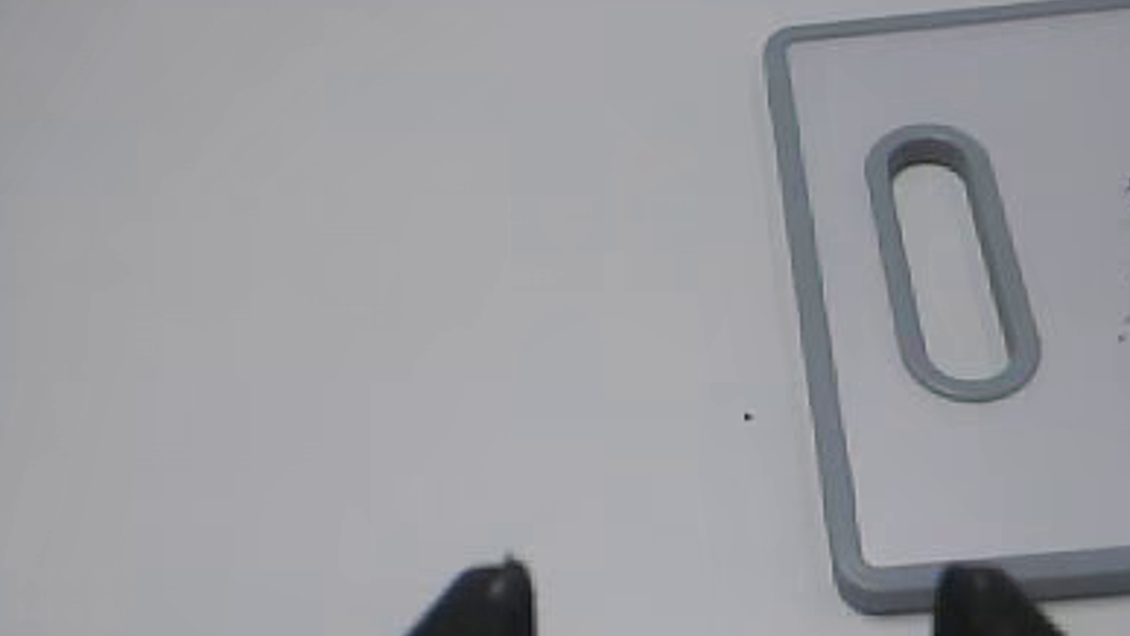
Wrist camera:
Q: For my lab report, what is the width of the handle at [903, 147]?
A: Roughly 41 millimetres.
